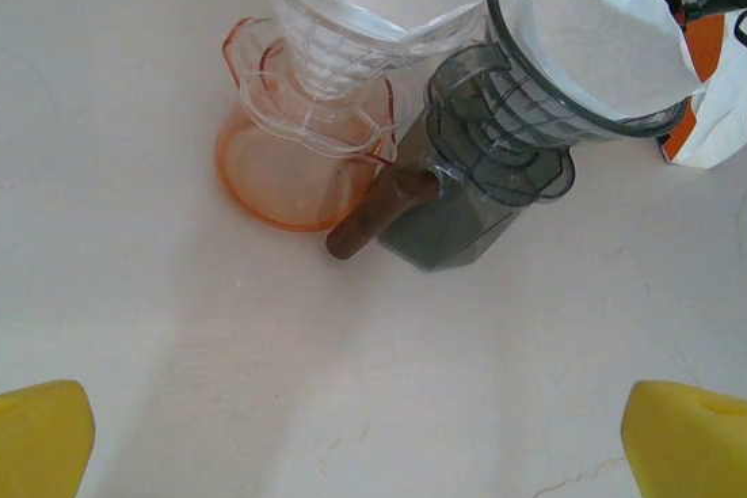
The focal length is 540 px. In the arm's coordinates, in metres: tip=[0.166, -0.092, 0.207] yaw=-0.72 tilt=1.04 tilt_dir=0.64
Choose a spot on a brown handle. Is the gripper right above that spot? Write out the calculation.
Brown handle: at (400, 189)
Spot straight below the gripper: (216, 491)
Offset right in the picture ≈ 0.060 m
Offset up in the picture ≈ 0.126 m
Picture right, in the arm's axes = (cos(yaw), sin(yaw)) = (cos(-0.72), sin(-0.72)) = (0.752, -0.659)
Picture up, in the arm's axes = (-sin(yaw), cos(yaw)) = (0.659, 0.752)
Move = offset right * picture right + offset up * picture up = 0.060 * (0.752, -0.659) + 0.126 * (0.659, 0.752) = (0.128, 0.055) m
Target = tip + move = (0.166, -0.092) + (0.128, 0.055) = (0.294, -0.037) m
Length of the move = sqrt(0.128^2 + 0.055^2) = 0.139 m
Lined up (within 0.02 m)? 0.139 >= 0.02, so no
